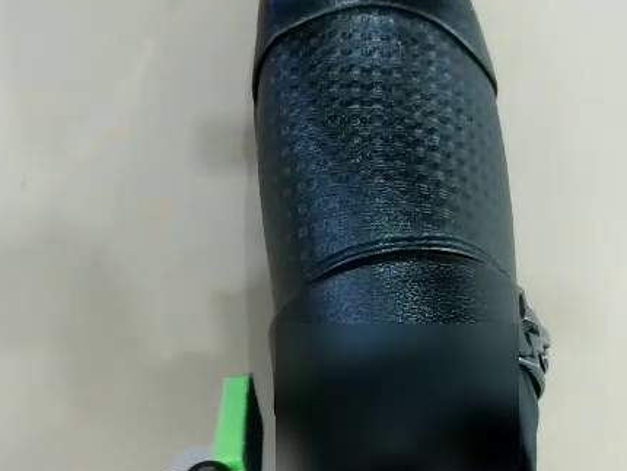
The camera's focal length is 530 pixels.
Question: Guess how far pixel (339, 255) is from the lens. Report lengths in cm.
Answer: 12.7 centimeters

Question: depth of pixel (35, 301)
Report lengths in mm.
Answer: 187 millimeters

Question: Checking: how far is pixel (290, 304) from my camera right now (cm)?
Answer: 13.0 centimeters

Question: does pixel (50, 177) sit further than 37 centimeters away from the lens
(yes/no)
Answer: no

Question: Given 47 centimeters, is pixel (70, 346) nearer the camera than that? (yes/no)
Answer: yes

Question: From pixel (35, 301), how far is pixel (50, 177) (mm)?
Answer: 49 millimeters

